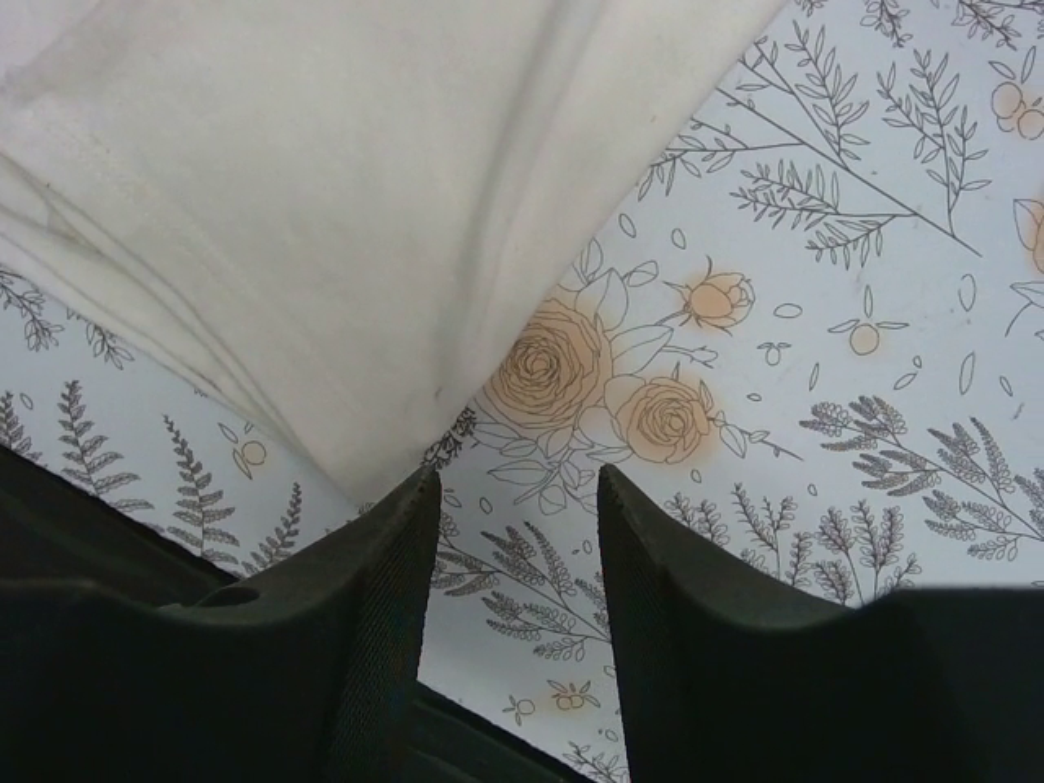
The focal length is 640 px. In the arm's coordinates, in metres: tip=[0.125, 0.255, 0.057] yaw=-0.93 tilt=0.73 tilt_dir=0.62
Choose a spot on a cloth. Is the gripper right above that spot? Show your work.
Cloth: at (320, 203)
Spot straight below the gripper: (516, 440)
Offset right in the picture ≈ -0.054 m
Offset up in the picture ≈ 0.069 m
Picture right, in the arm's axes = (cos(yaw), sin(yaw)) = (cos(-0.93), sin(-0.93)) = (0.598, -0.802)
Picture up, in the arm's axes = (-sin(yaw), cos(yaw)) = (0.802, 0.598)
Move = offset right × picture right + offset up × picture up = -0.054 × (0.598, -0.802) + 0.069 × (0.802, 0.598) = (0.023, 0.085) m
Goal = tip + move = (0.125, 0.255) + (0.023, 0.085) = (0.148, 0.340) m
Length of the move = √(0.023² + 0.085²) = 0.088 m
Lined up (within 0.02 m)? 0.088 ≥ 0.02, so no
